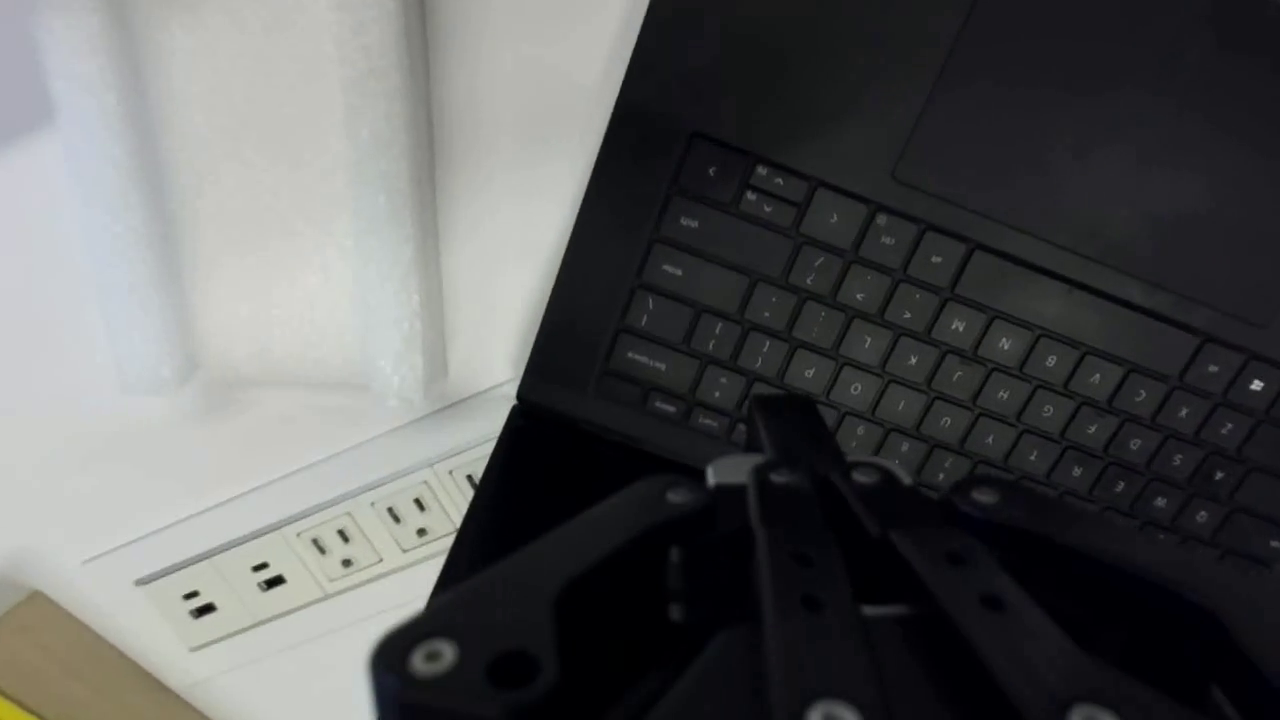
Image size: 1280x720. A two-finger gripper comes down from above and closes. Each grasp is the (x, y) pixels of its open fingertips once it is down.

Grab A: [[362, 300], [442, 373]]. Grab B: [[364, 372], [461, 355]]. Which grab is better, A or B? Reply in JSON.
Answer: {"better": "B", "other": "too_narrow"}

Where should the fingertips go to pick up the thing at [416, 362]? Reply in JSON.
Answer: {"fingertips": [[352, 341], [454, 333]]}

